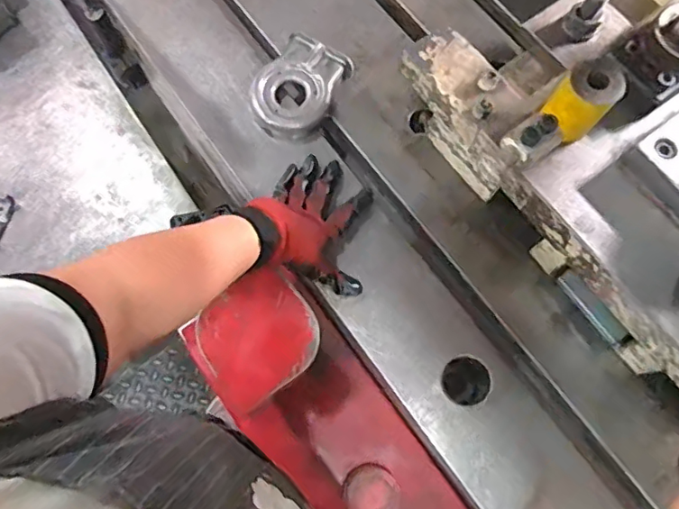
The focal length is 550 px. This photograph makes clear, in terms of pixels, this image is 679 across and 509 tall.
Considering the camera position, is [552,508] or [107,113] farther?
[107,113]

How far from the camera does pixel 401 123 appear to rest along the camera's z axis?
2.236 feet

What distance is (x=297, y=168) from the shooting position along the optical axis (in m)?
0.642

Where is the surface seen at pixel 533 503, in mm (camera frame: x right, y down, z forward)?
(194, 250, 575)

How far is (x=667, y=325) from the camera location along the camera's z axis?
535 millimetres

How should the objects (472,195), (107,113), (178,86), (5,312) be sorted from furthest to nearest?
1. (107,113)
2. (178,86)
3. (472,195)
4. (5,312)

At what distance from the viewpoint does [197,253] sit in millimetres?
429

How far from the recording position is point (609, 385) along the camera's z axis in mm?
595

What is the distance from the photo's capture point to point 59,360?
0.949 ft

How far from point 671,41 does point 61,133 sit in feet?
3.353

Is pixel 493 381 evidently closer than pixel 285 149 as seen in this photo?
Yes

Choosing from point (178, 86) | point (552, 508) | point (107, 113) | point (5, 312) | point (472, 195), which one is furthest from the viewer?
point (107, 113)

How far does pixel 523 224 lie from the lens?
628mm

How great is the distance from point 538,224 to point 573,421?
206 millimetres

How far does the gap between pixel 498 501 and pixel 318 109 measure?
47.1 cm

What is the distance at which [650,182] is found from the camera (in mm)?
545

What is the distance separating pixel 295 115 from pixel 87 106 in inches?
25.12

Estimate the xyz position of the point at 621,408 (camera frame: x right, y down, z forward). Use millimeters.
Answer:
(287, 157, 587)

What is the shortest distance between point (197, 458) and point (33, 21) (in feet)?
3.797

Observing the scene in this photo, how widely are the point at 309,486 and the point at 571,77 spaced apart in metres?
0.488

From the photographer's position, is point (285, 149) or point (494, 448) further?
point (285, 149)

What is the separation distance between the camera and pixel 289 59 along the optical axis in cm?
66.6

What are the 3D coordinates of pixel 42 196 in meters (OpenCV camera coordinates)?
(-0.578, -0.113, 1.030)
